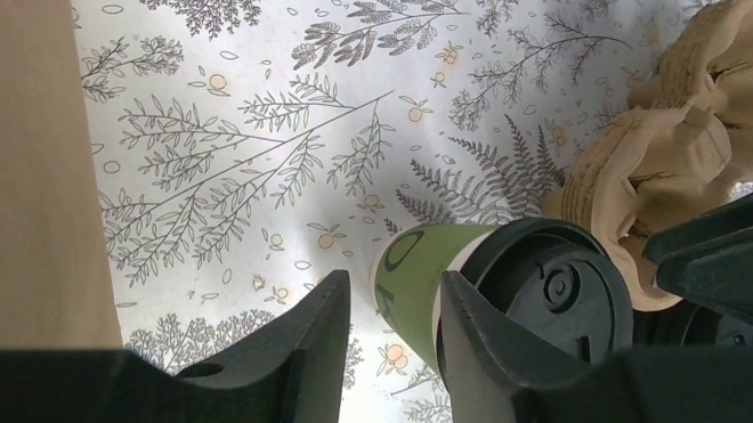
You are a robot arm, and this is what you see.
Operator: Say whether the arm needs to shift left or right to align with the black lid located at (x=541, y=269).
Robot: The answer is right.
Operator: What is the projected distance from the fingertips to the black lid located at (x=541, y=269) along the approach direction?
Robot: The black lid located at (x=541, y=269) is 1.3cm ahead.
